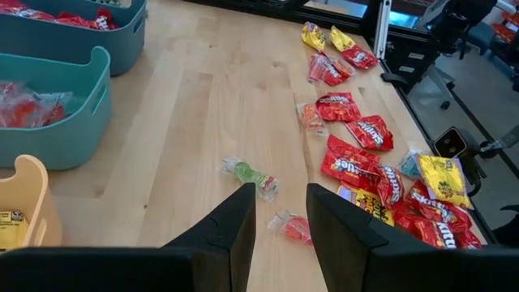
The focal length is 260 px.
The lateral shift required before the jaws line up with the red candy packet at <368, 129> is 159 millimetres right.
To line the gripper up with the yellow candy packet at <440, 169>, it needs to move 244 millimetres right.
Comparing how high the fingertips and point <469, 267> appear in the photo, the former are higher.
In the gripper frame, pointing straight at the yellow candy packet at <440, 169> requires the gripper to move down.
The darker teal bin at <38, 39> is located 405 millimetres from the end effector's fingertips.
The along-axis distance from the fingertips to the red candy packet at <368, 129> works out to 306 millimetres.
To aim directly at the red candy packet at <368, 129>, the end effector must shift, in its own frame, down.
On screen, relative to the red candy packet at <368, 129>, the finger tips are lower.
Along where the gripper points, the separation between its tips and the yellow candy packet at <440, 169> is 243 millimetres.
